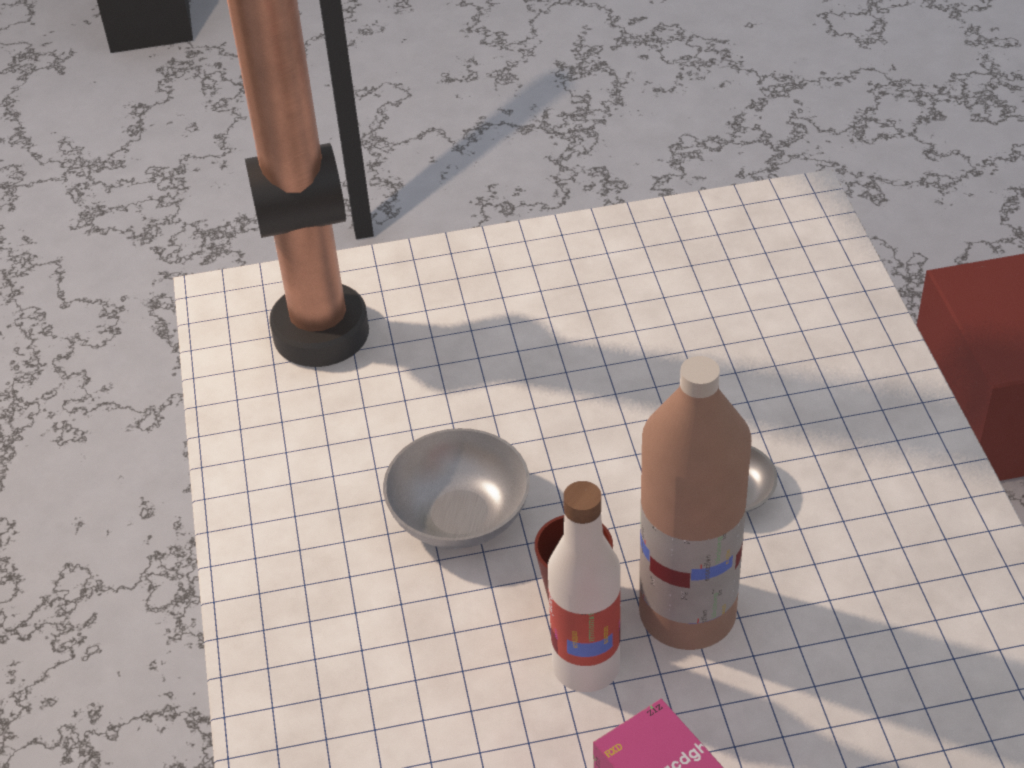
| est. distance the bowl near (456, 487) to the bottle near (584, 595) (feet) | 1.0 |
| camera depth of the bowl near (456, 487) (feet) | 5.3 |
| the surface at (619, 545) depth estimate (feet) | 5.1 |
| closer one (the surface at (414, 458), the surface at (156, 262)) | surface at (414, 458) |
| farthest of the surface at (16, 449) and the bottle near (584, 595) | surface at (16, 449) |
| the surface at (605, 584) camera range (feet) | 4.4 |
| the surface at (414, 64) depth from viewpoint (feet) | 11.9 |
